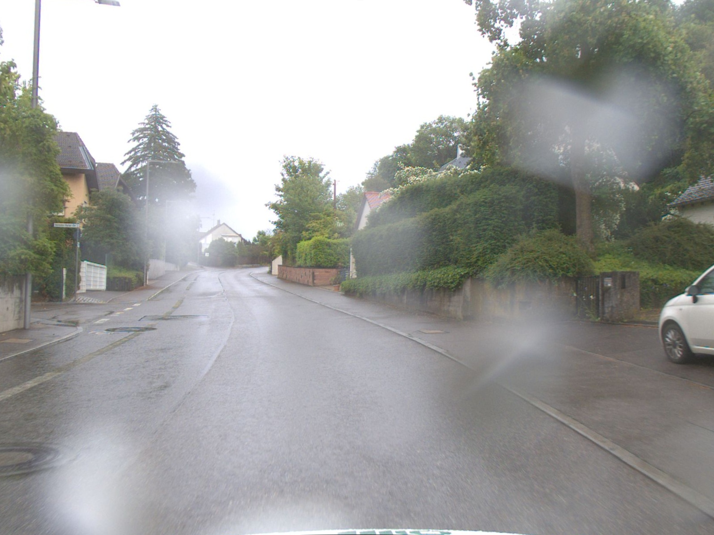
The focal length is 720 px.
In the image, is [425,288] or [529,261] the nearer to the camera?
[529,261]

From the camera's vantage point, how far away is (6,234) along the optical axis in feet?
56.7

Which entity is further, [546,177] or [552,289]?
[546,177]

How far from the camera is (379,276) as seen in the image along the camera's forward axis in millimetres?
31652

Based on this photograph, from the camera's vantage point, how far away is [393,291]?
29.1 meters

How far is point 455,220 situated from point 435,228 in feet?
6.59

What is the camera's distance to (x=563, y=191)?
22.2 m

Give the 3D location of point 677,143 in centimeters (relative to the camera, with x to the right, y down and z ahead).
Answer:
(996, -367, 2237)

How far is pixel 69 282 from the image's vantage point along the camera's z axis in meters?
30.0

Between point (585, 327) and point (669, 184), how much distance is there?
3045 centimetres

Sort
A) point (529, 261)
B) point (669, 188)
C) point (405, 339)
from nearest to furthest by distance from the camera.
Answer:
1. point (405, 339)
2. point (529, 261)
3. point (669, 188)

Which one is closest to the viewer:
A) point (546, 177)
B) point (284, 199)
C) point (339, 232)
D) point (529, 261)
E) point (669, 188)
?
point (529, 261)

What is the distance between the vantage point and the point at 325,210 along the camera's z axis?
6496 centimetres

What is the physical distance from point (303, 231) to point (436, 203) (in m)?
37.5

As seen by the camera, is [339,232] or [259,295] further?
[339,232]

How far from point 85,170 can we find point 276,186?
20576 mm

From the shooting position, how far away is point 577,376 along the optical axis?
366 inches

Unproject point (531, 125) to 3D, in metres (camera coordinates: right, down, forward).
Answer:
(4.95, -3.87, 20.46)

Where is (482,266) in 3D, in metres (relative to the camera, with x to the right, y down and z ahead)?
(3.57, -0.01, 20.46)

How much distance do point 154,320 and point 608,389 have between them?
16.2 m

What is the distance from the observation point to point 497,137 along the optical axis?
23.3 metres

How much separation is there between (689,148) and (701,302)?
13.9 m

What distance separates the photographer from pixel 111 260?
1671 inches
